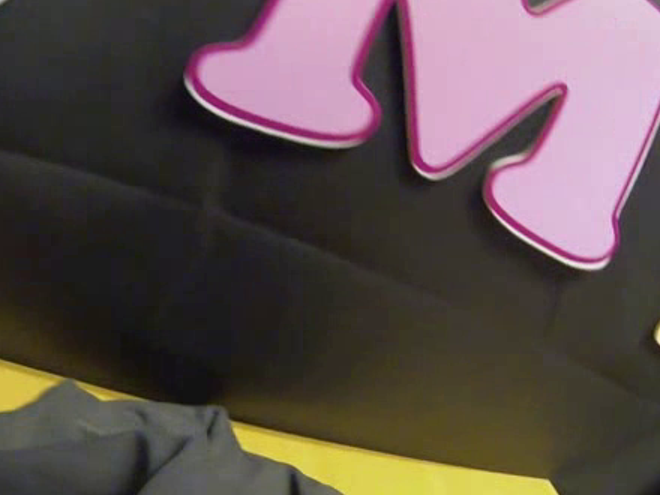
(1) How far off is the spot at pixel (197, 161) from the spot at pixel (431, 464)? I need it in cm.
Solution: 46.8
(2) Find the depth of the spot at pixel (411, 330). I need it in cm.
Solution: 39.1
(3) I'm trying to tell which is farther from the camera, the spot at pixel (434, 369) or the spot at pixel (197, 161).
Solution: spot at pixel (434, 369)
